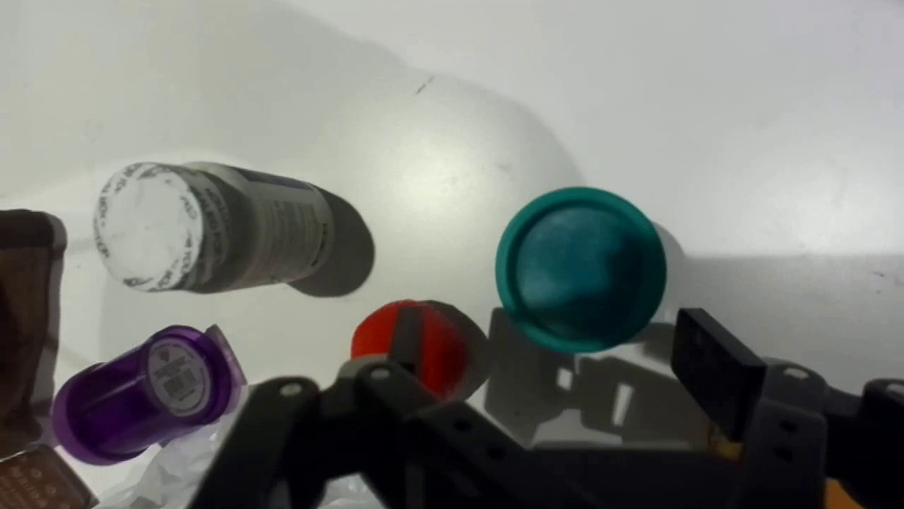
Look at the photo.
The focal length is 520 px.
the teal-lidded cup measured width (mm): 51
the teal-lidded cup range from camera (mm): 158
